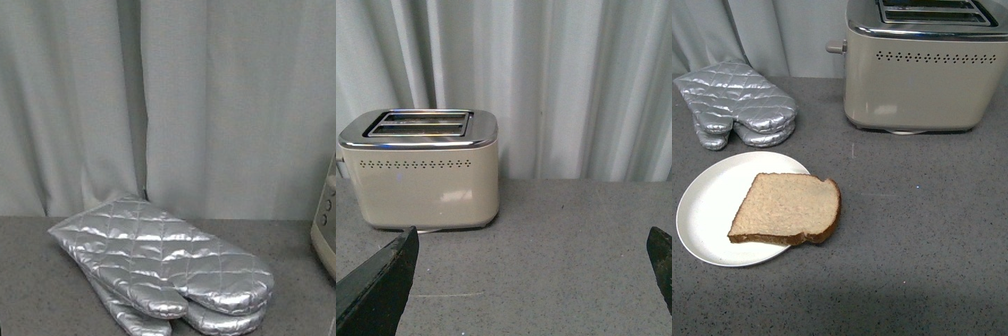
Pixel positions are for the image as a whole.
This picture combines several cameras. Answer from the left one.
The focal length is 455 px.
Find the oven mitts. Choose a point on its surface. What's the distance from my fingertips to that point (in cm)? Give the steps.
Where the fingertips would meet: at (187, 315), depth ~ 10.2 cm
Oven mitts: at (164, 266), depth ~ 54.5 cm
Forward = object depth - fingertip depth = 54.5 - 10.2 = 44.3 cm
Right of the fingertips ~ 1.8 cm
Down from the fingertips ~ 2.2 cm
Total distance = sqrt(forward**2 + right**2 + down**2) = sqrt(44.3**2 + 1.8**2 + 2.2**2) = 44.4 cm
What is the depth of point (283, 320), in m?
0.516
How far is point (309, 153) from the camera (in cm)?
62.9
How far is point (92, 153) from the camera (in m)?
0.629
